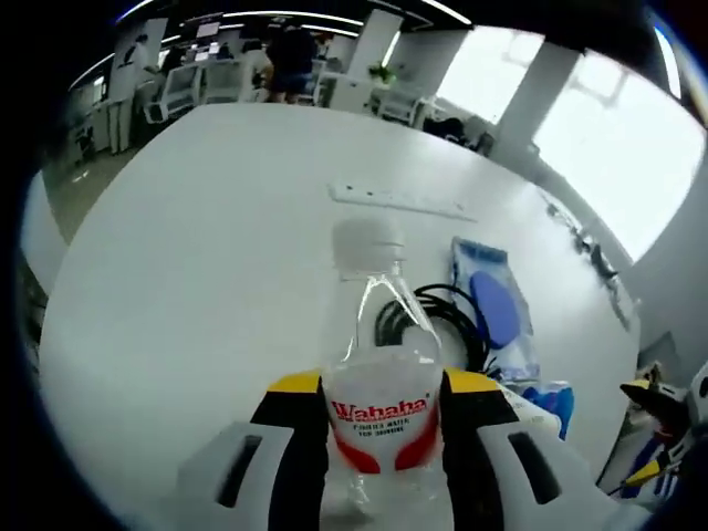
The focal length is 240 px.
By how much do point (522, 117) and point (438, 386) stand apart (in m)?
3.153

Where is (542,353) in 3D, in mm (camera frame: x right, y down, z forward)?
(236, 116, 261)

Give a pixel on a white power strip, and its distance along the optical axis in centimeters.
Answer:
(398,201), 36.9 centimeters

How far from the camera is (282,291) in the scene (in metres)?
0.203

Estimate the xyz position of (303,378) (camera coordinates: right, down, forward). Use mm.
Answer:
(-33, 48, 94)

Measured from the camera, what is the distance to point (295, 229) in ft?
0.840

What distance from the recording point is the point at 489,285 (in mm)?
286

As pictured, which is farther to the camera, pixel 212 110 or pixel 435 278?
pixel 212 110

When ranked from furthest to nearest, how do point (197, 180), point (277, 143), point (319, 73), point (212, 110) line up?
point (319, 73), point (212, 110), point (277, 143), point (197, 180)

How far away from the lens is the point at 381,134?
609 millimetres

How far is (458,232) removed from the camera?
374 millimetres

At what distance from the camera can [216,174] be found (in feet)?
0.904

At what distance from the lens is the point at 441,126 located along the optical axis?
2101 mm

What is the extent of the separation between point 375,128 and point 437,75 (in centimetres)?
425.6

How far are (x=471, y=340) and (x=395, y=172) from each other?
1.182ft

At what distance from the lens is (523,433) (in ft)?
0.154

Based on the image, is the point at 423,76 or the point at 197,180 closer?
the point at 197,180

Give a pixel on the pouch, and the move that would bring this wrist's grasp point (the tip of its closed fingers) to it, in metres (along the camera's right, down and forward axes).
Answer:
[492, 304], offset (0.146, -0.010, 0.143)

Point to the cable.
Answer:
(443,321)

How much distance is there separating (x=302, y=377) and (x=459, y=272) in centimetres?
24.3

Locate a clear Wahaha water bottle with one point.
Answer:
(378, 332)

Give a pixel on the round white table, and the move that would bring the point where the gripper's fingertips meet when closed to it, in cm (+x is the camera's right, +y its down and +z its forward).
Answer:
[198,253], offset (-18.2, -6.9, 6.6)
